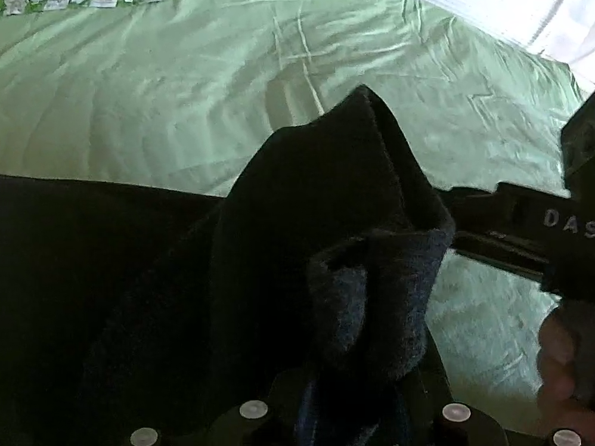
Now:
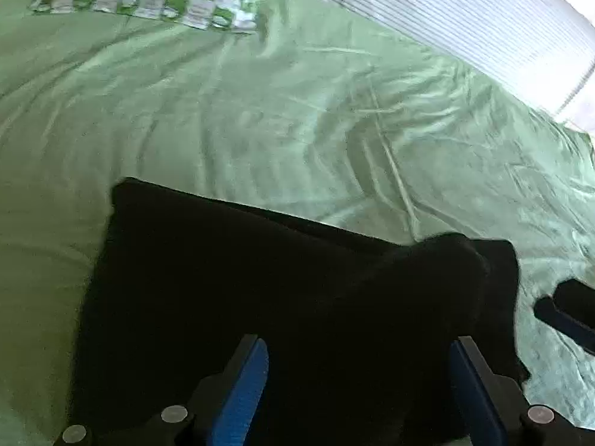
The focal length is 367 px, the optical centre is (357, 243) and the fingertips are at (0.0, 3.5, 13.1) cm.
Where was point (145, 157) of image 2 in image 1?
[30, 150]
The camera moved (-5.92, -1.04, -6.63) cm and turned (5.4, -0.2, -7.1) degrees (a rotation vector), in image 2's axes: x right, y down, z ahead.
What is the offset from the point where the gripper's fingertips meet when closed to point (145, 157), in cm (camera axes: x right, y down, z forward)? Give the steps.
Same point in image 1: (30, 150)
Lens distortion: too large to triangulate
Depth by eye ≈ 25.9 cm
Right of the camera ≈ -17.4 cm
Down from the camera ≈ -7.0 cm
Offset = (right, down, depth) - fingertips = (-17.4, -7.0, 25.9) - (0.0, 3.5, 13.1) = (-17.4, -10.5, 12.8) cm
Between the fingers? no
